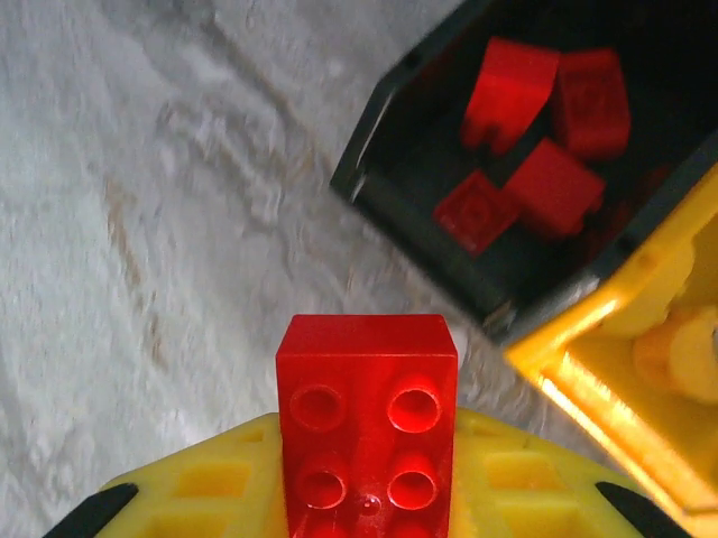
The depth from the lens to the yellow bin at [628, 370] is 231 mm.
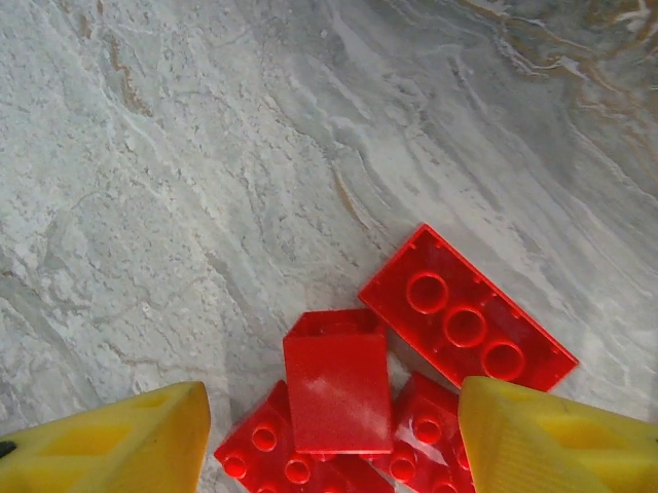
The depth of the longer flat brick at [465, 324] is 128 mm.
